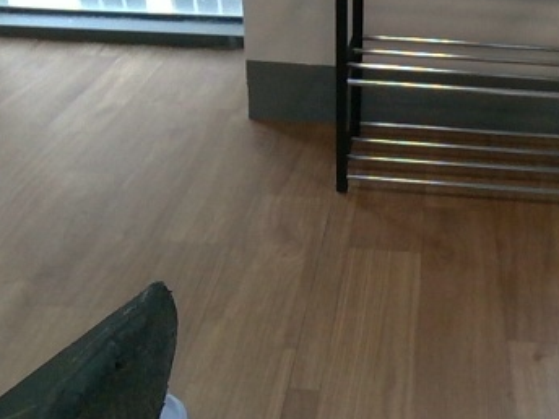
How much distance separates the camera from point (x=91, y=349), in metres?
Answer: That's 0.084 m.
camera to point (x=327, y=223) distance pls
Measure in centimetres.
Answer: 92.7 cm, roughly.
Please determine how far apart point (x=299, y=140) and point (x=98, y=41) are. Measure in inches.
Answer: Straight line: 26.4 in.
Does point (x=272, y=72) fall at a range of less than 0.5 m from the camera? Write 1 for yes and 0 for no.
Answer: 0
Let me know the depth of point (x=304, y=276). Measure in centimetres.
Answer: It's about 84.6 cm away.
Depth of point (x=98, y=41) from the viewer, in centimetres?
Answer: Somewhere near 154.1 cm.
